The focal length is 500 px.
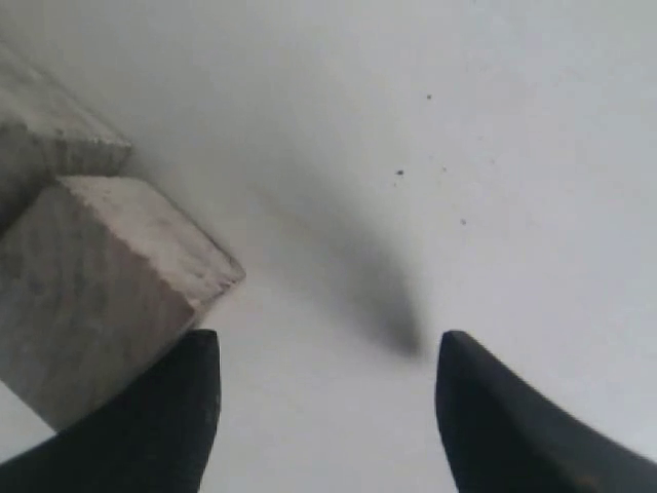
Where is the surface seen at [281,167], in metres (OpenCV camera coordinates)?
(-0.012, -0.016, 0.138)

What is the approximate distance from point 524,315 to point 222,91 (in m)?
0.101

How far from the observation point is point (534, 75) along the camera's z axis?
0.426 ft

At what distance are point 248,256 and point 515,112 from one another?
0.080m

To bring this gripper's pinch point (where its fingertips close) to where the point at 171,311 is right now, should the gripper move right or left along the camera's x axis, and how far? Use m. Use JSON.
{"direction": "left", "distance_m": 0.030}

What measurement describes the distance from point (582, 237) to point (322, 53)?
83 millimetres

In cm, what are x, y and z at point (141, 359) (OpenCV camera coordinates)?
(-3.7, 2.6, 10.1)

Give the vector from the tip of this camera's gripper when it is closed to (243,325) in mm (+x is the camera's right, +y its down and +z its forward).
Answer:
(-23, -4, 23)

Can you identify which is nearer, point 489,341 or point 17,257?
point 17,257

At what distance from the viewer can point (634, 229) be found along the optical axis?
0.131 metres

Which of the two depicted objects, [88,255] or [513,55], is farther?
[513,55]

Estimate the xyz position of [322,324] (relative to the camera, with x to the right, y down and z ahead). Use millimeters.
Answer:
(-1, 27, 141)

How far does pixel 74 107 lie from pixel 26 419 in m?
0.093

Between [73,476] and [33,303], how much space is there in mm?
50

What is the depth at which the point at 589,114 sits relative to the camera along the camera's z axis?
130 mm

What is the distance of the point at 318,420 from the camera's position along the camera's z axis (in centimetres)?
14.4

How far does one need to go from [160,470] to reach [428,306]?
0.080m

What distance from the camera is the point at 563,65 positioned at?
5.08 inches

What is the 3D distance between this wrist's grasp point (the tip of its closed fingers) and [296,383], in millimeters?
27

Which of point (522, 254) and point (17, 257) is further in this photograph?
point (522, 254)

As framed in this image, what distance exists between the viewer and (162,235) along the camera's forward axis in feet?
0.386

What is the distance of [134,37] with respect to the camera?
138mm

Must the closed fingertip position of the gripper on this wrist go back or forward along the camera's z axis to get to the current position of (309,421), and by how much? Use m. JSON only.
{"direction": "forward", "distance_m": 0.024}

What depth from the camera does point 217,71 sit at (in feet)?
0.448

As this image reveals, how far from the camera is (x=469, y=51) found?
0.428ft
